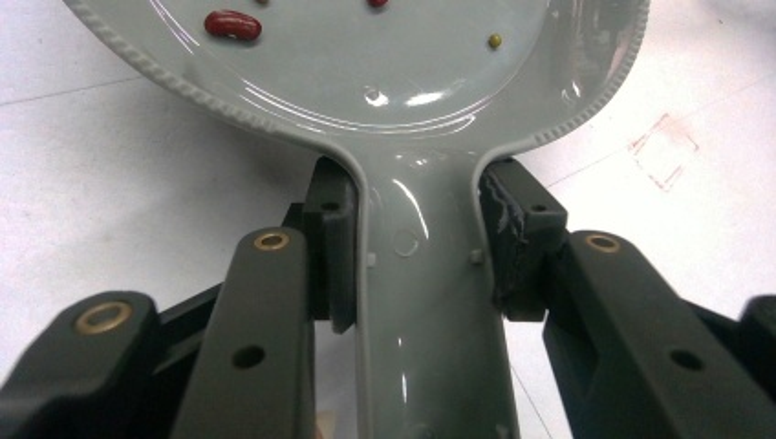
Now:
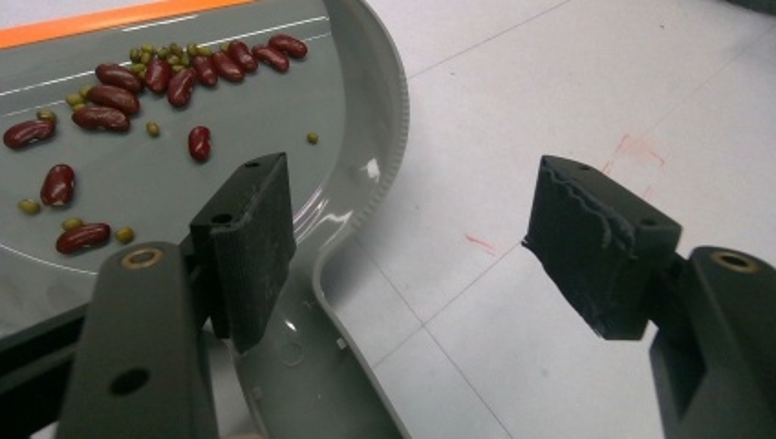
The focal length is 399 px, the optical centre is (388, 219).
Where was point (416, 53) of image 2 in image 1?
out of view
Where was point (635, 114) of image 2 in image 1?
[679, 97]
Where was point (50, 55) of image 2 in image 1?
out of view
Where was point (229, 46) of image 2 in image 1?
out of view
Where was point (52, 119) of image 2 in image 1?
out of view
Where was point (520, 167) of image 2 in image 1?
hidden
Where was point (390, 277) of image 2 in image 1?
hidden
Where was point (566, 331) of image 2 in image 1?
hidden
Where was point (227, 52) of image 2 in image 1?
out of view
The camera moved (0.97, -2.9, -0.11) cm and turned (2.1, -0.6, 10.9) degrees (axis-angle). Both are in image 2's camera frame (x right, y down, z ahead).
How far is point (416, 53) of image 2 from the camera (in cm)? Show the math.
Match in image 1: out of view, so can't triangulate
Depth ≈ 19.8 cm
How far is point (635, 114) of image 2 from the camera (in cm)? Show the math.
Match in image 1: (679, 97)
Lens distortion: small
Without the rotation = (679, 97) rotated by (-2.1, 0.6, -10.9) degrees = (655, 59)
Disparity in y = 59 − 114 = -55 px
Pixels from centre = 59 − 219 = -160 px
Depth = (focal length × move down − pixels from centre × move ahead) ÷ disparity = (399 × (-2.9) − (-160) × (-0.11)) ÷ (-55) = (-1157.1 − 17.6) ÷ (-55) = -1174.7 ÷ (-55) = 21.4 cm
